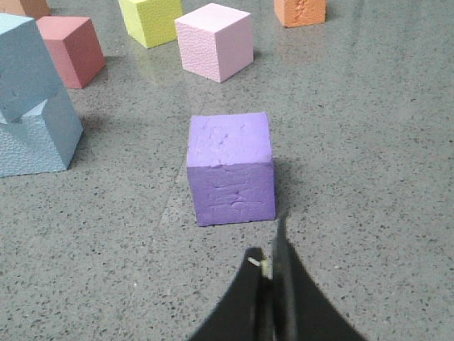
**Question:** To pick up the textured purple cube at (229, 160), how wide is it across? Report lengths in meters.
**Answer:** 0.057

**Question:** closest to cam between the pebbly blue block at (30, 79) and the yellow cube at (150, 6)?
**Answer:** pebbly blue block

**Question:** For this image, determine the depth of the textured purple cube at (229, 160). Report lengths in meters.
**Answer:** 0.272

